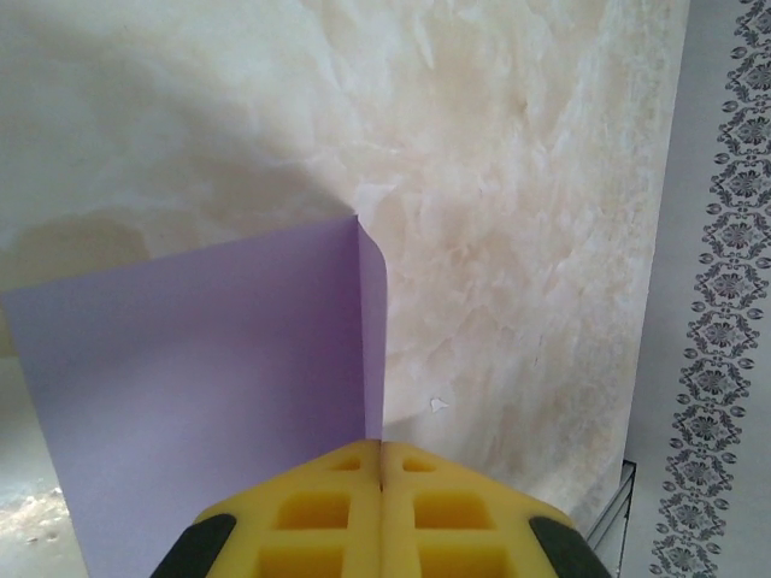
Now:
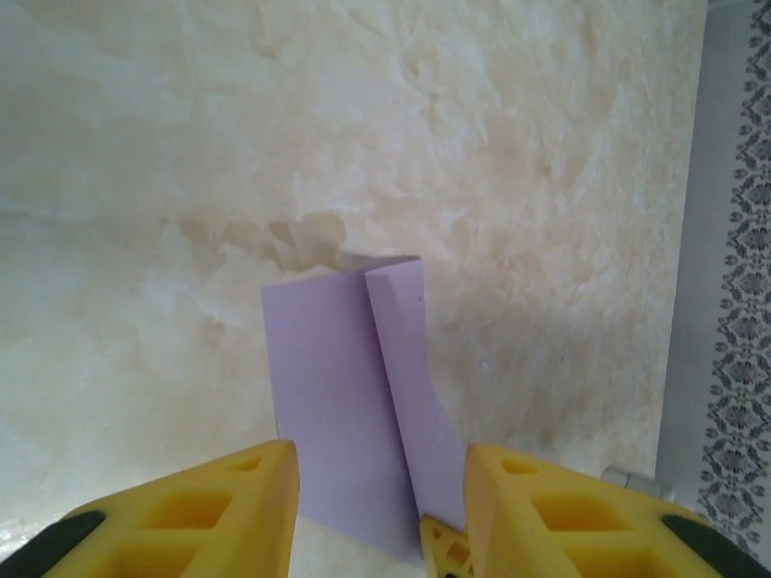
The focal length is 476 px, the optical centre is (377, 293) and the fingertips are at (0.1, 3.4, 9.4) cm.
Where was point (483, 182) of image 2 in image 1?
[428, 131]
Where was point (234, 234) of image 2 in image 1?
out of view
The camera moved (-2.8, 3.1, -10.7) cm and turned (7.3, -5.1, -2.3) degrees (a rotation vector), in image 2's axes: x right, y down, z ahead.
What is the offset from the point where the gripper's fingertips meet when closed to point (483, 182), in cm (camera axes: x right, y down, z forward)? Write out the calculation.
Match in image 1: (428, 131)
Lens distortion: small
Without the rotation = (428, 131) rotated by (-7.3, 5.1, 2.3) degrees = (474, 197)
Shift in y = 197 - 182 = 15 px
Pixels from centre = 197 - 293 = -96 px
Depth = (focal length * move down - pixels from centre * move ahead) / shift = (476 * 3.1 - (-96) * (-10.7)) / 15 = (1475.6 - 1027.2) / 15 = 448.4 / 15 = 29.9 cm
Right of the camera = (x - centre x) * depth / focal length = (483 - 377) * 29.9 / 476 = 6.7 cm
Down from the camera = (y - centre y) * depth / focal length = (182 - 293) * 29.9 / 476 = -7.0 cm
From the fingertips = (right, down, depth) - fingertips = (6.7, -7.0, 29.9) - (0.1, 3.4, 9.4) = (6.6, -10.4, 20.5) cm
Between the fingers? no
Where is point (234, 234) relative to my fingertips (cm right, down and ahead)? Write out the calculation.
Match in image 1: out of view, so can't triangulate
Depth: about 18.1 cm
Right of the camera = (x - centre x) * depth / focal length = (234 - 377) * 18.1 / 476 = -5.4 cm
Down from the camera = (y - centre y) * depth / focal length = (234 - 293) * 18.1 / 476 = -2.2 cm
From the fingertips = (right, down, depth) - fingertips = (-5.4, -2.2, 18.1) - (0.1, 3.4, 9.4) = (-5.5, -5.6, 8.7) cm
Between the fingers? no
